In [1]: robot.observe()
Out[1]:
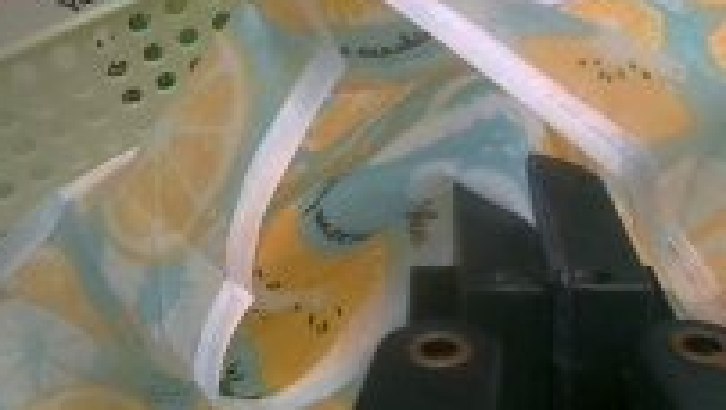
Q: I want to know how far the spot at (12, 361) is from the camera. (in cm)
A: 28.3 centimeters
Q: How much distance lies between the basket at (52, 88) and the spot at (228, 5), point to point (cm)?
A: 7.3 centimeters
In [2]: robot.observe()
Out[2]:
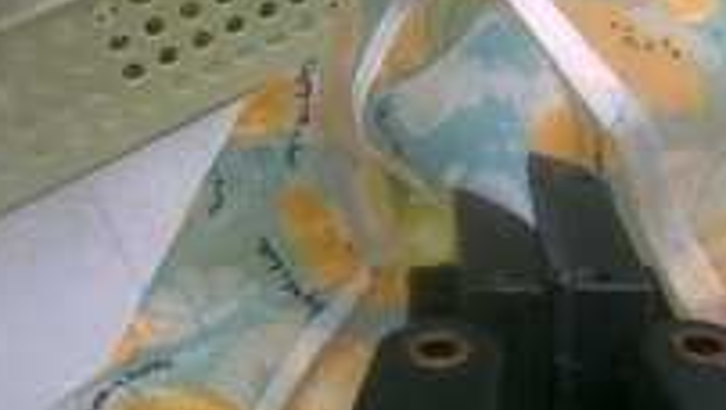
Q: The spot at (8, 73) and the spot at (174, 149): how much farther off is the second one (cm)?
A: 5.2 centimeters
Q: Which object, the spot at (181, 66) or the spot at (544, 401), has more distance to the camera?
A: the spot at (181, 66)
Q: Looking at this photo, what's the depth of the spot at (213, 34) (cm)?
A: 32.2 centimeters
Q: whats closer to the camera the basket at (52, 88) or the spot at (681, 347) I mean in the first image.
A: the spot at (681, 347)
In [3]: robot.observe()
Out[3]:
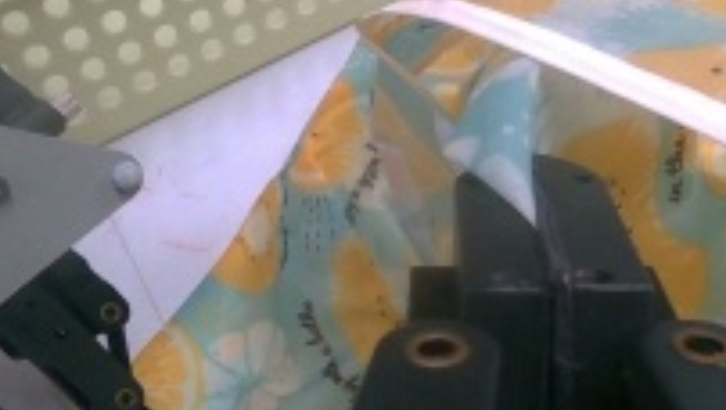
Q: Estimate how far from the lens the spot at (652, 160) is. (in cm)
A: 11.3 centimeters
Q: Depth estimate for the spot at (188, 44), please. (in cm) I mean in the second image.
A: 31.8 centimeters
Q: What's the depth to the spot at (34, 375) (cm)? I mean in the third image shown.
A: 27.3 centimeters
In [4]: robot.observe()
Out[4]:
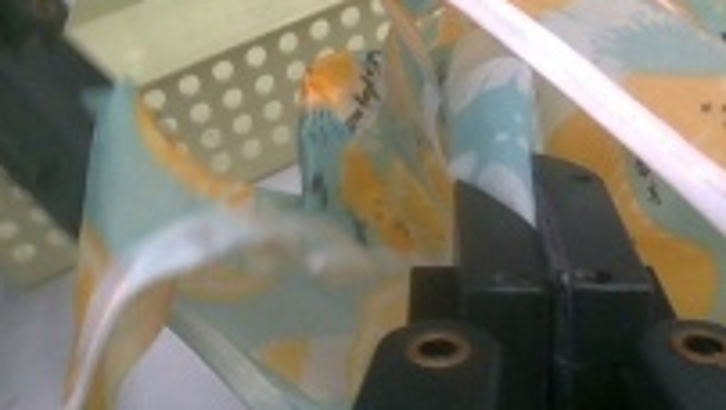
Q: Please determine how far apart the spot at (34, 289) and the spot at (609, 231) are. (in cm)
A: 32.5 centimeters
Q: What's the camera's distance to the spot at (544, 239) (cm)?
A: 8.7 centimeters
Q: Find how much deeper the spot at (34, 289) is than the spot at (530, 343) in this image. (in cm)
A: 28.1 centimeters
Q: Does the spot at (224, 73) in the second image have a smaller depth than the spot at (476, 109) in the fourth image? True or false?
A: false
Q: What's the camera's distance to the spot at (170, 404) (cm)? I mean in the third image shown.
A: 22.2 centimeters
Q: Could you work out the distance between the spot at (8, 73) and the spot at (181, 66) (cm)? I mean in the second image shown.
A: 6.3 centimeters
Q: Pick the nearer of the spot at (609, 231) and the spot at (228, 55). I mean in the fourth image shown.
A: the spot at (609, 231)
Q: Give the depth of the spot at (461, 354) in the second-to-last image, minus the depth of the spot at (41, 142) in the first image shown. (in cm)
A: -24.7 centimeters
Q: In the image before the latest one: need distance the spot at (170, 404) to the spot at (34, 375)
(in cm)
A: 7.6 centimeters
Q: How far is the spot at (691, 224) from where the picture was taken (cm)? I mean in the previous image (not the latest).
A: 11.1 centimeters
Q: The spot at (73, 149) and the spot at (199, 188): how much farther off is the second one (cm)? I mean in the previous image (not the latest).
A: 15.5 centimeters
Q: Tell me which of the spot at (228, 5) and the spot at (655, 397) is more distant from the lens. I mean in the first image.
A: the spot at (228, 5)
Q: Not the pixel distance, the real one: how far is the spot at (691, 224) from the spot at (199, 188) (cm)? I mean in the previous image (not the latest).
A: 23.1 centimeters
